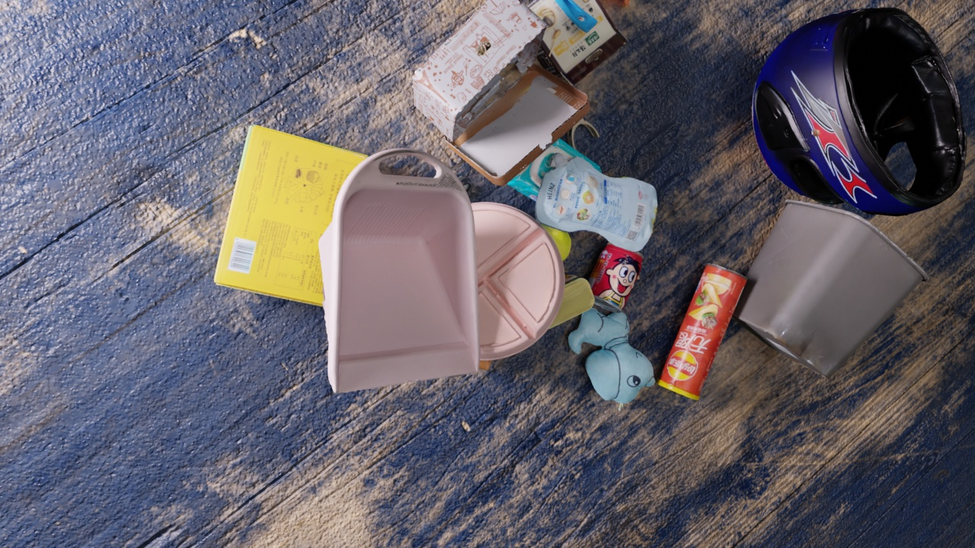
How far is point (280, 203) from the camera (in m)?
0.887
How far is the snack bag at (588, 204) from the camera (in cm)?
101.4
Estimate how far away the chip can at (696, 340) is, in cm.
113.5
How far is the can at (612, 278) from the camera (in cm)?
107.4
